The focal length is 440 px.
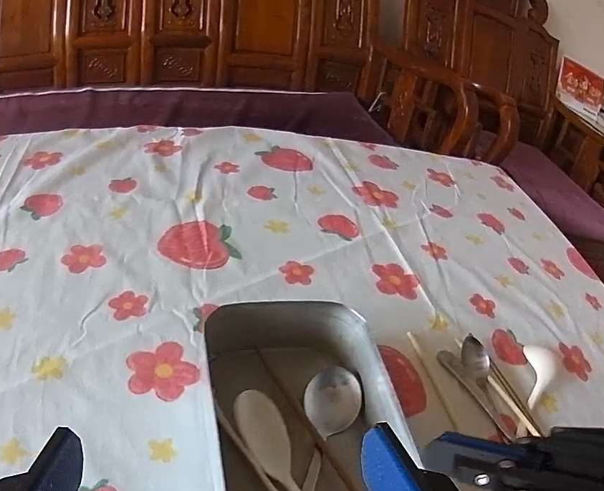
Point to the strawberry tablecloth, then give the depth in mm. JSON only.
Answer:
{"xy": [10, 274], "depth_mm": 350}

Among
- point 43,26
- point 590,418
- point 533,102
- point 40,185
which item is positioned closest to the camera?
point 590,418

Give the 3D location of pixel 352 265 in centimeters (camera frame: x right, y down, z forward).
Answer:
(5.4, 2.0, 46.9)

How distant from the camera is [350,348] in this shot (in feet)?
1.110

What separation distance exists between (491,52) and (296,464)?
1.580 m

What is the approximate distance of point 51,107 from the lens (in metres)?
0.949

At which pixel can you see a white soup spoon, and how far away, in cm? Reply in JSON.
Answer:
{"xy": [544, 370], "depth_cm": 38.0}

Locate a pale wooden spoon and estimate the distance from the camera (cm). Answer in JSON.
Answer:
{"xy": [268, 439], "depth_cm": 26.8}

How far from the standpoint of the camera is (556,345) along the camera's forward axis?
0.449 metres

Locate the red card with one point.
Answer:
(582, 85)

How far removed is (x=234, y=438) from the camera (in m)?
0.266

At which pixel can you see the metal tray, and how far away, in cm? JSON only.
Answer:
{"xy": [225, 324], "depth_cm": 31.2}

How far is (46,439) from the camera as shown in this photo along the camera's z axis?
24.0 cm

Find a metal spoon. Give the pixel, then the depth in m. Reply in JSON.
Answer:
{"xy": [332, 396], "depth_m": 0.304}

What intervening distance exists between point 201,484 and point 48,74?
1253mm

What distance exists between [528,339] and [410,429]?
215mm

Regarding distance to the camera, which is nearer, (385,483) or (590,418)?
(385,483)

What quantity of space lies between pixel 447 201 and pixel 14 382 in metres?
0.612

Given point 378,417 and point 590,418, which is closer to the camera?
point 378,417

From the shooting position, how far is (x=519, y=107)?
1496 millimetres

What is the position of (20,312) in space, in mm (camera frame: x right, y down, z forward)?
(-239, 52, 319)

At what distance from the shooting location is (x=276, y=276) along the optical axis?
42.6 cm

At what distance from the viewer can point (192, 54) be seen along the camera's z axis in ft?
3.861
